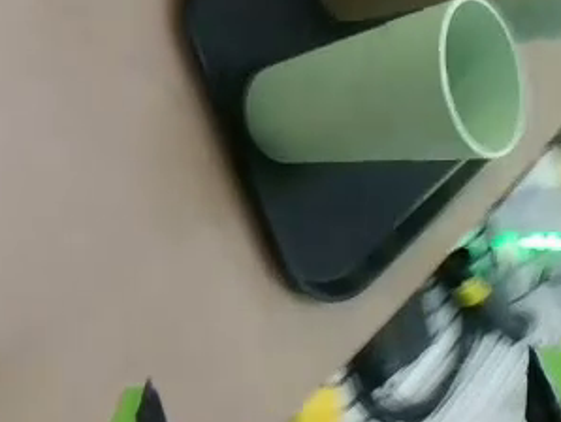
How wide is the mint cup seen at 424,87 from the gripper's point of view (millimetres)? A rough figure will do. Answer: 73
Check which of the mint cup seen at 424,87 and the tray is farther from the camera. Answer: tray
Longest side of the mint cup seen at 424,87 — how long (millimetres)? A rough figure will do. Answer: 164
